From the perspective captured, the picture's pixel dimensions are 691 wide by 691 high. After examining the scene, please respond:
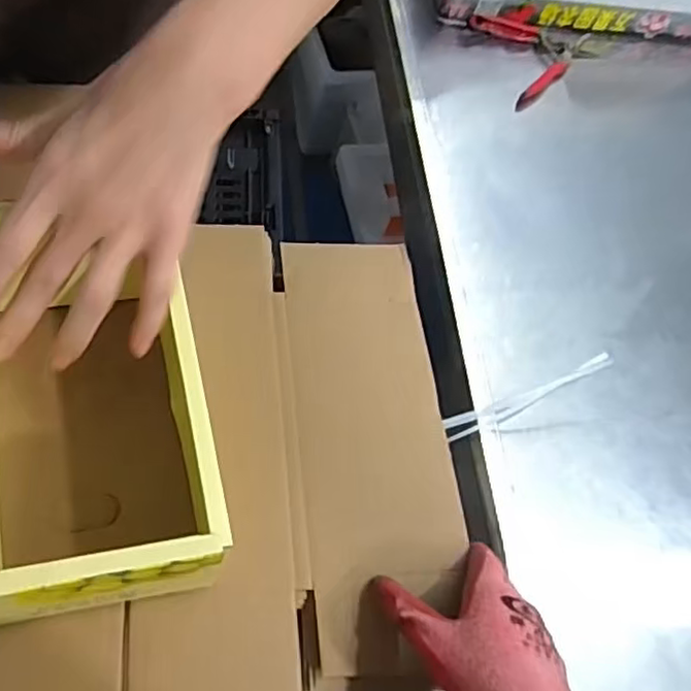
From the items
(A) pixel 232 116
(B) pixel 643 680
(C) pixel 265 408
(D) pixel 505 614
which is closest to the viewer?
(A) pixel 232 116

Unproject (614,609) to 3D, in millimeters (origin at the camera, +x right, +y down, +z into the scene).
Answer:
(209, 216, 590)

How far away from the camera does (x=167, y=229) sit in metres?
0.331

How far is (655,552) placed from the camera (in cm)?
62.0

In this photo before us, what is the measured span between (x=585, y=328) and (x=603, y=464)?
0.141 metres

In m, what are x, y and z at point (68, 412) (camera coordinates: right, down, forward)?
(-0.188, 0.045, 0.415)

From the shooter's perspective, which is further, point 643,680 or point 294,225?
point 294,225

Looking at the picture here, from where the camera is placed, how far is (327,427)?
1.517 ft

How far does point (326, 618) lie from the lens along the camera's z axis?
403 millimetres

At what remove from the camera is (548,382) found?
0.679 m

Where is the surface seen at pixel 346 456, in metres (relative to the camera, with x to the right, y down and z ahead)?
(-0.004, 0.076, 0.454)

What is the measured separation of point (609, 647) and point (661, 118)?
665 mm

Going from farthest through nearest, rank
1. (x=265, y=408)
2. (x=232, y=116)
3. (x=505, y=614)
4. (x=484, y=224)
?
(x=484, y=224)
(x=265, y=408)
(x=505, y=614)
(x=232, y=116)

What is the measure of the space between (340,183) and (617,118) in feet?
2.215

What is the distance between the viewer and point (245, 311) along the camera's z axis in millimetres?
489

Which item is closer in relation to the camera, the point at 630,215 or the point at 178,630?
the point at 178,630

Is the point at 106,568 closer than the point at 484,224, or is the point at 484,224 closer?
the point at 106,568

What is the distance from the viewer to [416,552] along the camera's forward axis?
17.00 inches

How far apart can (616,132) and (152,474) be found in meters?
0.752

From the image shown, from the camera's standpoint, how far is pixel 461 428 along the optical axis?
0.609 meters

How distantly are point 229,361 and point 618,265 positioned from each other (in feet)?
1.549

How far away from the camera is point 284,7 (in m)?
0.344

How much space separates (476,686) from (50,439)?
0.285 meters
